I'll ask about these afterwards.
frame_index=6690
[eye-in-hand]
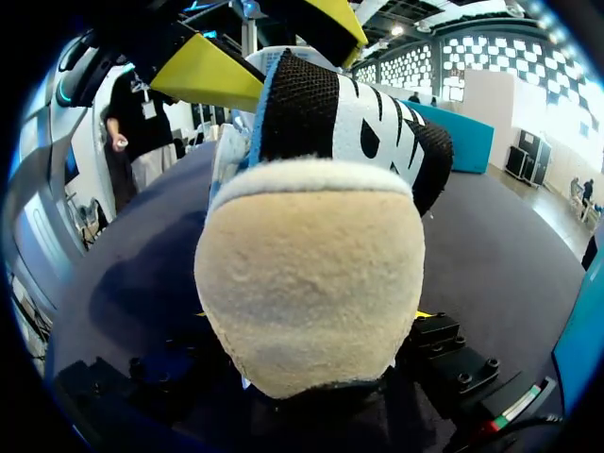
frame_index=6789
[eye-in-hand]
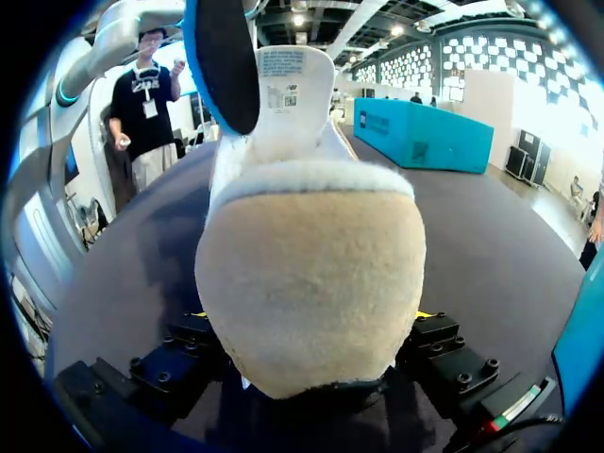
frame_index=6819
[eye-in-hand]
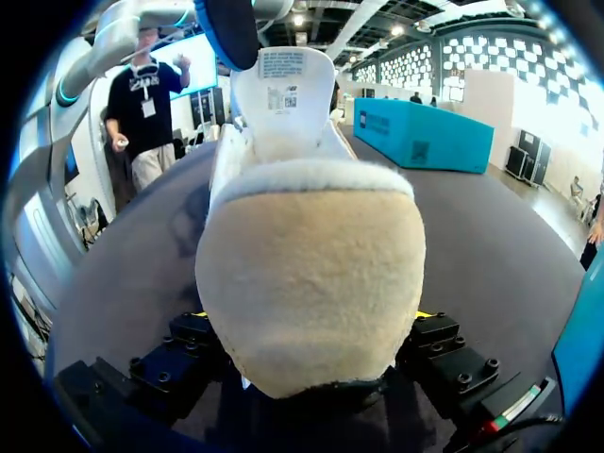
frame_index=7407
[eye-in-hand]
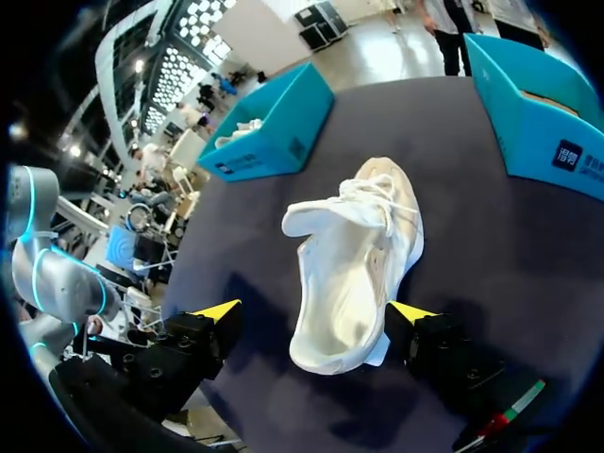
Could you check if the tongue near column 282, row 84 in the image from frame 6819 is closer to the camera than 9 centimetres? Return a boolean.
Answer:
False
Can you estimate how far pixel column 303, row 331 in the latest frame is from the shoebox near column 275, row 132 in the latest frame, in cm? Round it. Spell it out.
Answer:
Thirty-five centimetres.
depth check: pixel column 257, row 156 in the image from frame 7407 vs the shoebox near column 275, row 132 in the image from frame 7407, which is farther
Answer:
Pixel column 257, row 156 in the image from frame 7407.
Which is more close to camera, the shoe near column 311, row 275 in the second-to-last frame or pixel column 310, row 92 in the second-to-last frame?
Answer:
The shoe near column 311, row 275 in the second-to-last frame.
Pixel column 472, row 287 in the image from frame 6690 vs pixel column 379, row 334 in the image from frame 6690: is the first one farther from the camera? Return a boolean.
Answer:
True
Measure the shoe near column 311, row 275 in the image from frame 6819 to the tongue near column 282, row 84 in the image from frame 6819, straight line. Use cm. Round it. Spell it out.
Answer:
Fourteen centimetres.
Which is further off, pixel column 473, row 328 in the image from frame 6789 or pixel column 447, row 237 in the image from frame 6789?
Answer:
Pixel column 447, row 237 in the image from frame 6789.
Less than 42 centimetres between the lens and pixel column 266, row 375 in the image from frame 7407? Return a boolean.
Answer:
True
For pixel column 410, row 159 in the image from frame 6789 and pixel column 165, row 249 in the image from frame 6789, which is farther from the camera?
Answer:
Pixel column 410, row 159 in the image from frame 6789.
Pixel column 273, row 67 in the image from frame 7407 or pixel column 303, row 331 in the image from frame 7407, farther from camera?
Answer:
Pixel column 273, row 67 in the image from frame 7407.
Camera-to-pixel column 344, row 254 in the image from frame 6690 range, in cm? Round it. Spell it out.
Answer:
Four centimetres.
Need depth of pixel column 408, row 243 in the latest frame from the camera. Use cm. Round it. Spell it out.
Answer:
Twenty-one centimetres.
